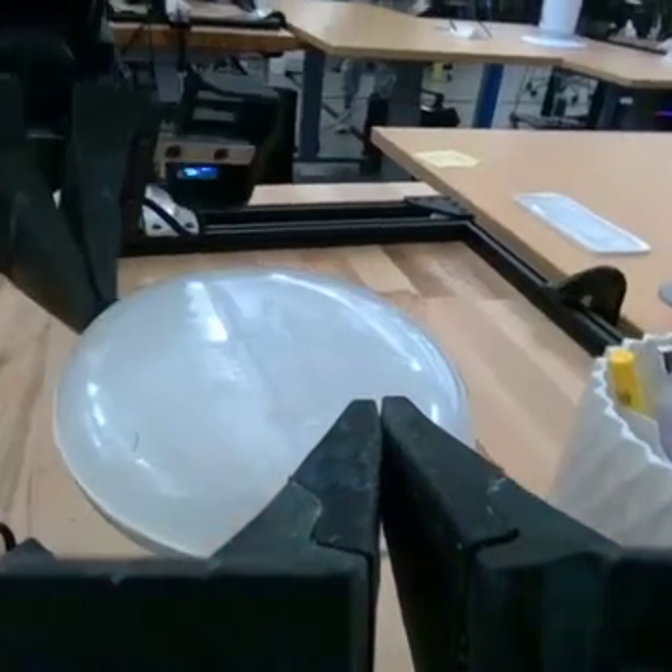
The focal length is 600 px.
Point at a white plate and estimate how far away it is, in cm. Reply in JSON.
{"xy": [223, 363], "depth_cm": 14.6}
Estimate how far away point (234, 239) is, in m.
0.567
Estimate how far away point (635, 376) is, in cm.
23.4
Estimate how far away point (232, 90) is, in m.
0.226
